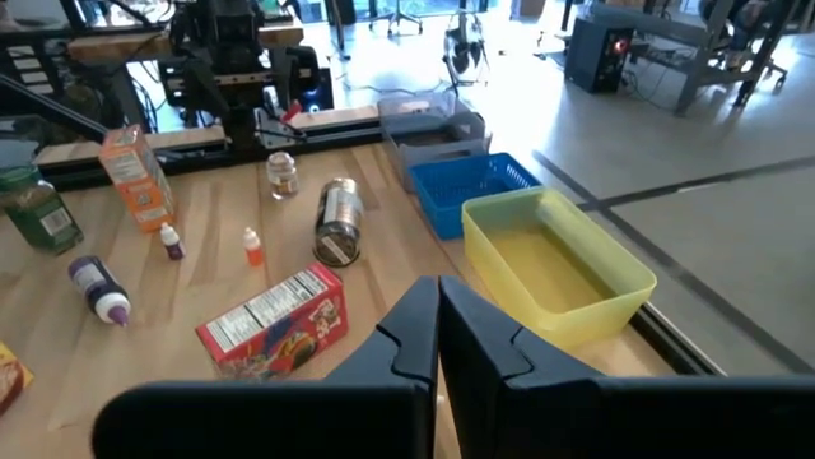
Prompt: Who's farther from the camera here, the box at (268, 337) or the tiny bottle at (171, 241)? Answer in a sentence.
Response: Between the box at (268, 337) and the tiny bottle at (171, 241), the more distant from the lens is the tiny bottle.

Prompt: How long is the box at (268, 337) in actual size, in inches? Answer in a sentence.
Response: Tip to tip, the box at (268, 337) measures about 4.6 in.

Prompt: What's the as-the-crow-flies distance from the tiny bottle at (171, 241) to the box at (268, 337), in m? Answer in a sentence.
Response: A string stretched from the tiny bottle at (171, 241) to the box at (268, 337) would measure 0.241 m.

